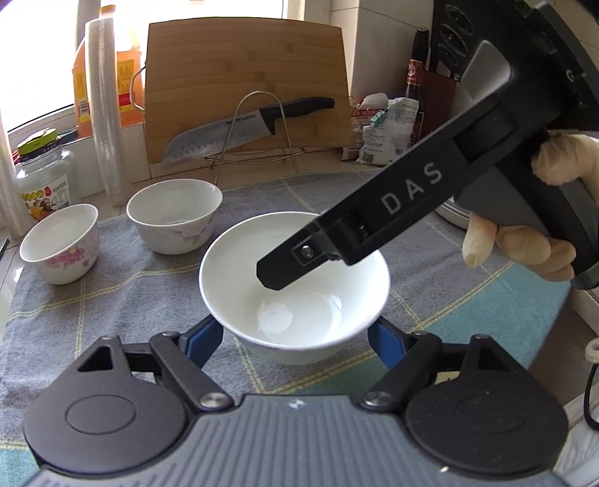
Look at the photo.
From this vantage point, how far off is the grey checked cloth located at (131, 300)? 22.7 centimeters
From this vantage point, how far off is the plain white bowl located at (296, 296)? 18.8 centimeters
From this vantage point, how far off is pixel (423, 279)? 28.0 centimeters
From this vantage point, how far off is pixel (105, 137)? 30.8 centimeters
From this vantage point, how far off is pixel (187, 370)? 7.2 centimeters
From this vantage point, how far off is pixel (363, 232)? 8.6 centimeters
